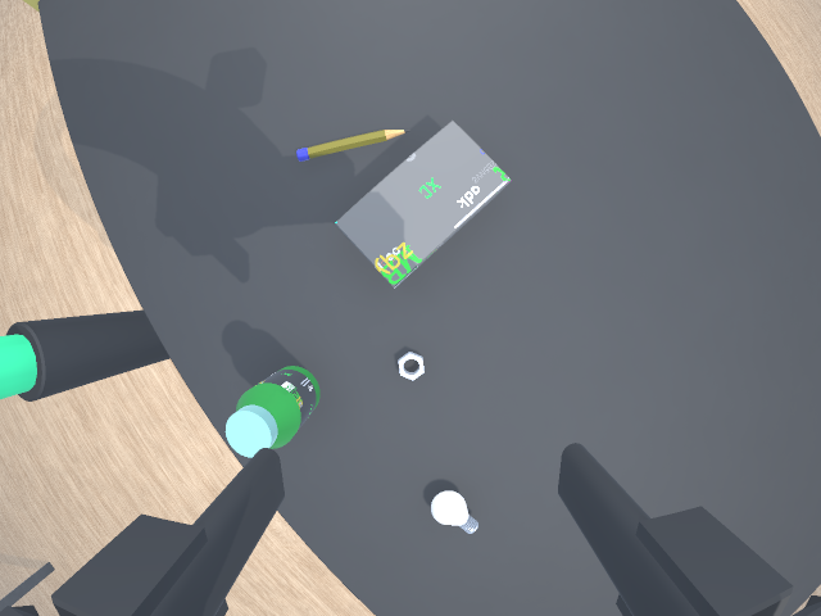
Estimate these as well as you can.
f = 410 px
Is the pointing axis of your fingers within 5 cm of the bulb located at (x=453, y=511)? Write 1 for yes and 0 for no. 0
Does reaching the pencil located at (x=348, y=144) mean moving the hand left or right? left
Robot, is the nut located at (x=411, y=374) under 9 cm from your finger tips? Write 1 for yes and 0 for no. 0
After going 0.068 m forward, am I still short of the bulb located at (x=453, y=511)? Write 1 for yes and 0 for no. 1
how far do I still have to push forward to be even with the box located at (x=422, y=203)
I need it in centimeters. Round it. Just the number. 15
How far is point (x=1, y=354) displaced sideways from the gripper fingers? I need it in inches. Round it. left: 16
